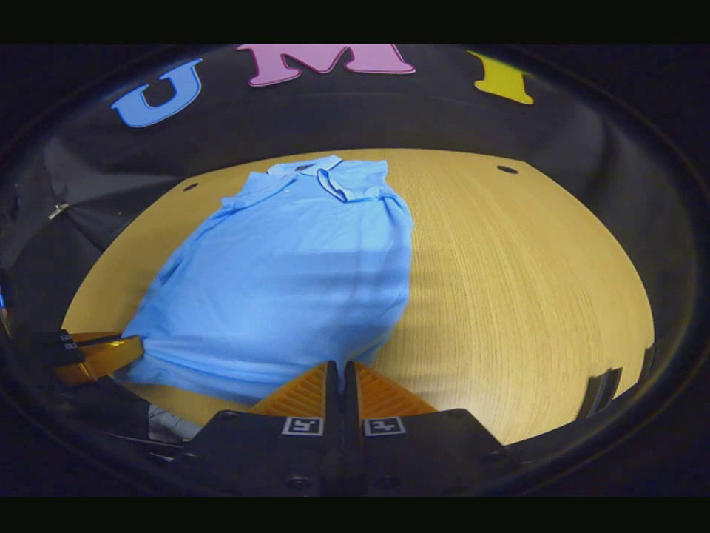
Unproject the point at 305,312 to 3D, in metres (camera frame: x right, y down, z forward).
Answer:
(-0.049, 0.052, 0.229)

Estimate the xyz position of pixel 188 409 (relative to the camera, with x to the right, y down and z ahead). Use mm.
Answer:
(-152, 150, 137)

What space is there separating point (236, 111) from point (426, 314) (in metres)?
0.804

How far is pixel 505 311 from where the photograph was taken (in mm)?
208

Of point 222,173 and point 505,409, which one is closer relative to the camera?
point 505,409

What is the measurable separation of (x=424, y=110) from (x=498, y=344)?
0.702 metres

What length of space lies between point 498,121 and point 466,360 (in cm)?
78.7

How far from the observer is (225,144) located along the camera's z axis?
621mm

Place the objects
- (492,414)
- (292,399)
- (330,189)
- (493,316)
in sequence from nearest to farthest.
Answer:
(292,399)
(492,414)
(493,316)
(330,189)

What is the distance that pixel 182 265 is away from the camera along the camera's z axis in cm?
29.6

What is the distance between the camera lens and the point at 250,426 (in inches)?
2.39

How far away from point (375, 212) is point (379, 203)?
3.3 cm

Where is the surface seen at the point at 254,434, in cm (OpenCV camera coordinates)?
(-3.4, 6.6, 5.7)

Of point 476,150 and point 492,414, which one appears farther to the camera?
point 476,150

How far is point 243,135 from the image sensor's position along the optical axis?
606mm

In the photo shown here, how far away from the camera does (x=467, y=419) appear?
66 mm

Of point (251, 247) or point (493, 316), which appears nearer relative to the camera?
point (493, 316)

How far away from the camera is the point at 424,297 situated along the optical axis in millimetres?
232

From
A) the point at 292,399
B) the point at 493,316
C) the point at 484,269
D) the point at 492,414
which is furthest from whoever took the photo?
the point at 484,269

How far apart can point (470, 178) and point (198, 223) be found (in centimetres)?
60.8

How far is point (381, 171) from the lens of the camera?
0.479 meters

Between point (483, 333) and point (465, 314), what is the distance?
0.029 meters

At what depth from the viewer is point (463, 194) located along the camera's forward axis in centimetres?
39.7
